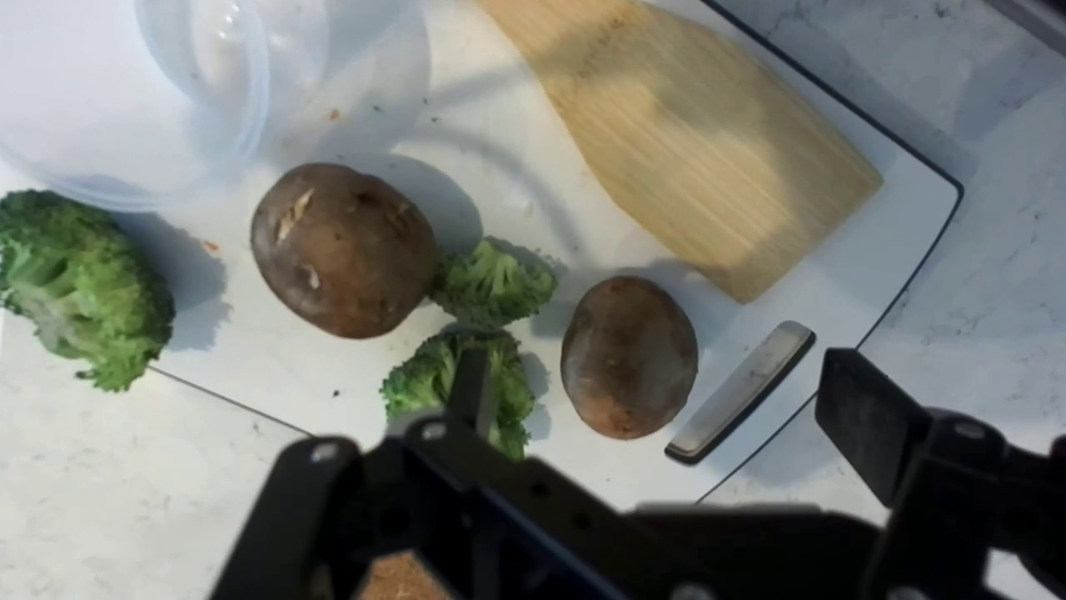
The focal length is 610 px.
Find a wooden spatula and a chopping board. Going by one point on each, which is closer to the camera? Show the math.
Wooden spatula: pixel (690, 142), depth ≈ 19.0 cm
Chopping board: pixel (858, 257), depth ≈ 21.9 cm
Compare the depths: 19.0 < 21.9
Closer: wooden spatula
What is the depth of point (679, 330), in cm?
20.4
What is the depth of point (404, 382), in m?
0.198
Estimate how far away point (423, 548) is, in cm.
11.5
